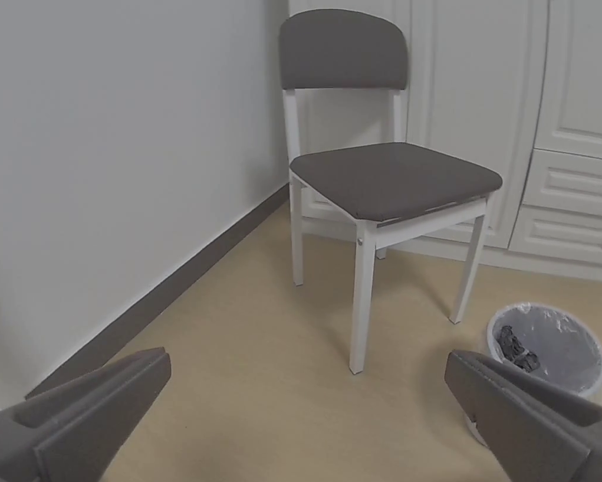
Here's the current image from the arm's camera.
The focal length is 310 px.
Which one's further back, pixel (565, 113) or pixel (208, 40)?
Pixel (208, 40).
How far does the camera sit from pixel (344, 458)?
20.9 inches.
Compared with pixel (445, 461), is pixel (273, 190) closer to the camera?
No.
Camera-to-pixel (378, 272) range?
40.6 inches.
From where this photo was taken, how far away is pixel (42, 170)?
19.7 inches.
What is the distance between pixel (344, 458) and pixel (42, 170), measured point to point?
32.6 inches.
Judging from the image, how far is pixel (378, 272) from pixel (445, 461)?
24.7 inches.
